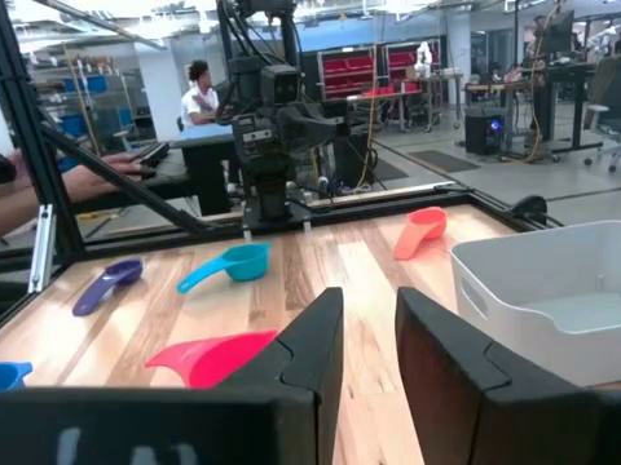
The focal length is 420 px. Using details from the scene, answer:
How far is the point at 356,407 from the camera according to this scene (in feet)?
1.09

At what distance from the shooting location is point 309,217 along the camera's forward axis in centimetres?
76.7

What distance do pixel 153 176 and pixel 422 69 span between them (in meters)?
4.25

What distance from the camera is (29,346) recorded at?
1.625 feet

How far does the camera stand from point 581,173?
3699 millimetres

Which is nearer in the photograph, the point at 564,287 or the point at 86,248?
the point at 564,287

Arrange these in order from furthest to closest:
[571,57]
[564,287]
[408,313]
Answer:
1. [571,57]
2. [564,287]
3. [408,313]

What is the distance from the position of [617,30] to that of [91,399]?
5455 mm

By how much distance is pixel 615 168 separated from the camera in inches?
146.50

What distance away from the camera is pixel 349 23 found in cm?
456.0

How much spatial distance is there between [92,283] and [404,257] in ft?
1.56

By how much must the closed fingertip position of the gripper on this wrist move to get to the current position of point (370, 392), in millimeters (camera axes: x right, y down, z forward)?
(35, 115, 238)

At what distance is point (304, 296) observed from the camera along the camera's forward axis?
0.53 metres

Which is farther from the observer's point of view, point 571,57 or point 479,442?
point 571,57

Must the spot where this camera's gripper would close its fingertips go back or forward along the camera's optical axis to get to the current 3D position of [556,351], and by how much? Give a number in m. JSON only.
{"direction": "forward", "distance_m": 0.181}

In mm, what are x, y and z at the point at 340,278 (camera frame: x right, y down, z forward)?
(41, 62, 562)

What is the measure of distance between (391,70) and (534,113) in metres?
1.61

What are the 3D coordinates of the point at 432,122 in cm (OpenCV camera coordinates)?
(146.3, -131.9, 493.5)

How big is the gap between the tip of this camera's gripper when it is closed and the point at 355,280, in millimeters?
443

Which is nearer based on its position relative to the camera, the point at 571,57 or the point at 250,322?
the point at 250,322

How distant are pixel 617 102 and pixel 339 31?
280.5 centimetres

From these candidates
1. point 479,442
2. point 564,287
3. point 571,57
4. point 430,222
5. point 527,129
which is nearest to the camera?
point 479,442

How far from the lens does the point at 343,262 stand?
0.61m

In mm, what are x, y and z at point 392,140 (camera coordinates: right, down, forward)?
(997, -1115, 5022)

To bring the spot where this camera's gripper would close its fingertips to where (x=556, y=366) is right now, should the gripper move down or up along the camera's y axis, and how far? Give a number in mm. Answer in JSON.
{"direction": "down", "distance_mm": 79}

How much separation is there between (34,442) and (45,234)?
2.559 ft

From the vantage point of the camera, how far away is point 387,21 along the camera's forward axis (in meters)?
4.58
